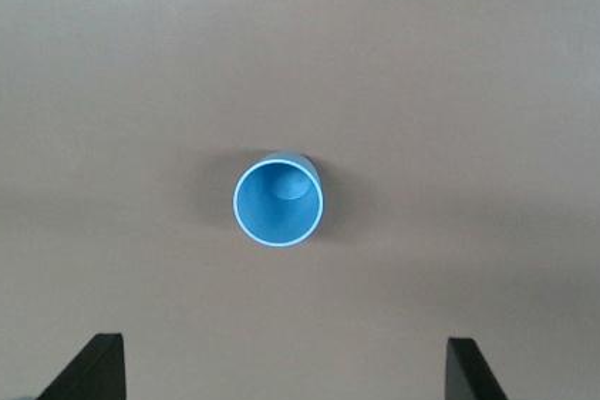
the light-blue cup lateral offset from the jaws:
0.03 metres left.
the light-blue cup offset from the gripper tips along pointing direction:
0.42 metres.
